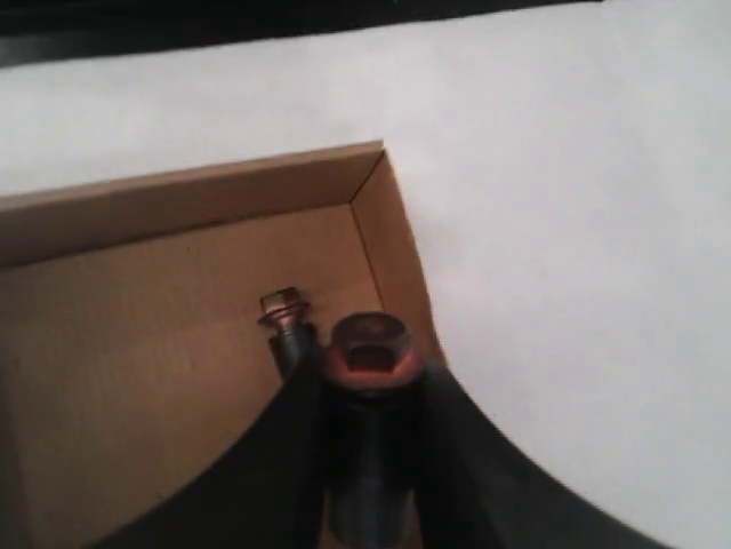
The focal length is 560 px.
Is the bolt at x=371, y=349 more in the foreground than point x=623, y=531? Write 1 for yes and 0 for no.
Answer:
0
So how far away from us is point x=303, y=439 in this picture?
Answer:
84 millimeters
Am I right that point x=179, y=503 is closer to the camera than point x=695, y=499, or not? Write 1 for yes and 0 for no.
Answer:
1
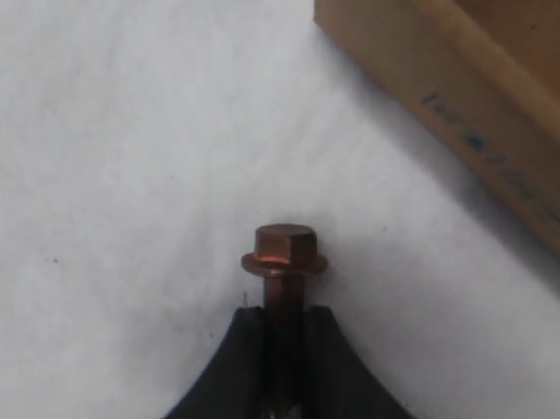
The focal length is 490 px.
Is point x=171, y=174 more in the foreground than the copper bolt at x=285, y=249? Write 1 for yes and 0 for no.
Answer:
0
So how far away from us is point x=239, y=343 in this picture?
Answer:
92 millimeters
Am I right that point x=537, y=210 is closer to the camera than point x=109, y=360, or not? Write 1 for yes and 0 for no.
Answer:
1
